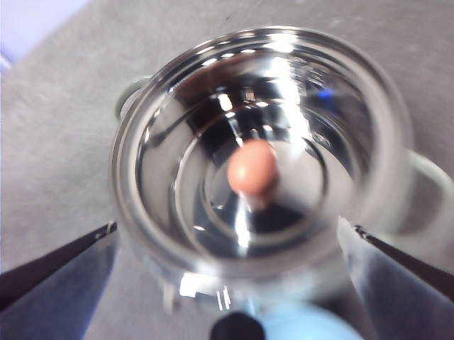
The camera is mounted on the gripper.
<question>So if I just push forward from here, do I pass within 2 centimetres of the egg seen at (252, 168)?</question>
<answer>no</answer>
<question>After a 9 centimetres push forward along its pointing axis, is the end effector still shy of the egg seen at (252, 168)?</question>
<answer>yes</answer>
